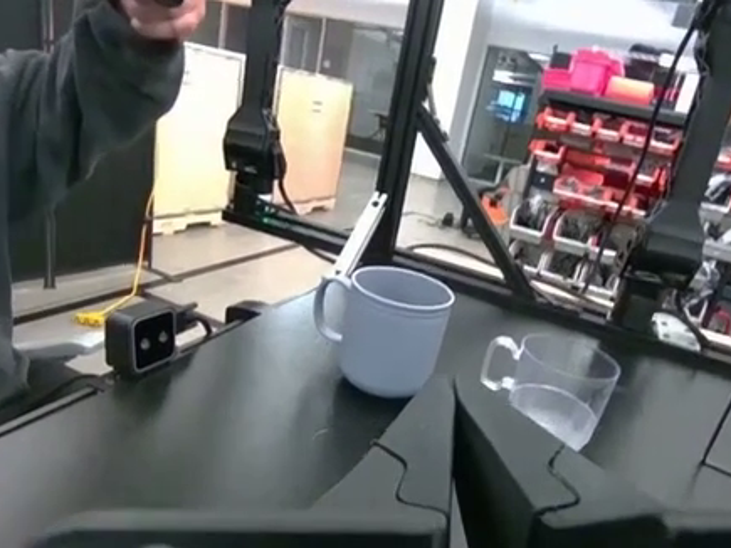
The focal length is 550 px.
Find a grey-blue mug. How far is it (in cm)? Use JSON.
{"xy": [383, 328], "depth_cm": 42.4}
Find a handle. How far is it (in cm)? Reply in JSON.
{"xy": [338, 279], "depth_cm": 46.4}
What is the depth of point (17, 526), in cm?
27.8
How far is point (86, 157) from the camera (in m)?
0.512
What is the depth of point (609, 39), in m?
3.945
